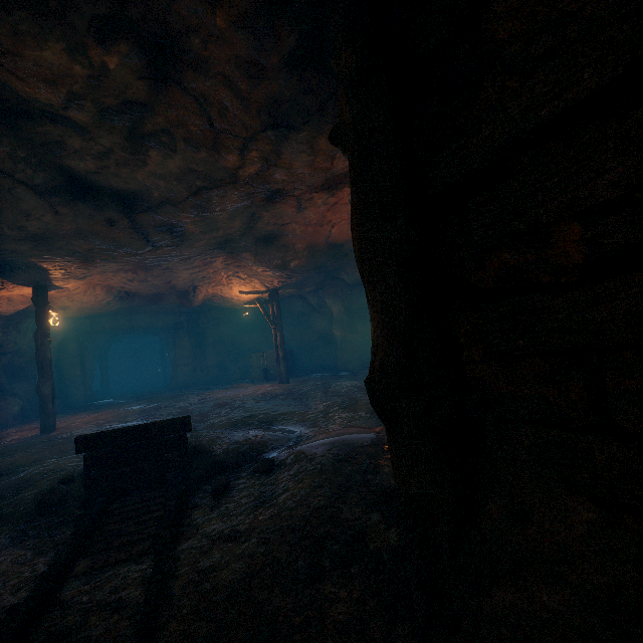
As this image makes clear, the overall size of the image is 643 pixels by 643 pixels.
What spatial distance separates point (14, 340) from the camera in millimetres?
14430

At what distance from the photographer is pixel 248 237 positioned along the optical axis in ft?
31.3

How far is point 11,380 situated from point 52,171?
15.7 metres

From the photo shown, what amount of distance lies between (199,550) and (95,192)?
6.53m

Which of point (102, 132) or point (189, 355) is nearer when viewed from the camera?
point (102, 132)

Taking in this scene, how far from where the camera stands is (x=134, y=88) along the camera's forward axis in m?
4.02

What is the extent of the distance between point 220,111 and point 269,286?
35.5 ft

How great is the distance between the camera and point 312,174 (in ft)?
20.7

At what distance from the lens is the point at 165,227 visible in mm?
7652

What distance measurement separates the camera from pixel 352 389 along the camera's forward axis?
1048 cm

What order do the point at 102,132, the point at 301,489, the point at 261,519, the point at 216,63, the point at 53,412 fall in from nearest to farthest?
the point at 261,519 → the point at 301,489 → the point at 216,63 → the point at 102,132 → the point at 53,412

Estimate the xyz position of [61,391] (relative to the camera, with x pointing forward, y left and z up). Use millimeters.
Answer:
(18703, 15109, -4062)

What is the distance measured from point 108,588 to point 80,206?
670 cm

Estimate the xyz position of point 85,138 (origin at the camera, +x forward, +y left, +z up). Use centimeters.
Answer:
(480, 352, 274)

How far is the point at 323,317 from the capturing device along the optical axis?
21.0m

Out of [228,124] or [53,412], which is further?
[53,412]

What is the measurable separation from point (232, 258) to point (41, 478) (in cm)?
925

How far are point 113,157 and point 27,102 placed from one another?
1.22 m

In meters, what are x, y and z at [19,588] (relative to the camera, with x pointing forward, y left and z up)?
(2.25, 2.11, -1.86)

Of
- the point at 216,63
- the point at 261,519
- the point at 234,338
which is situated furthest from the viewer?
the point at 234,338

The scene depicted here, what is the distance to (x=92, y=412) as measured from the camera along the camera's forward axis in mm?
13828

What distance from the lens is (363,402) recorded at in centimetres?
725

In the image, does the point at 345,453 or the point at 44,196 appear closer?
the point at 345,453
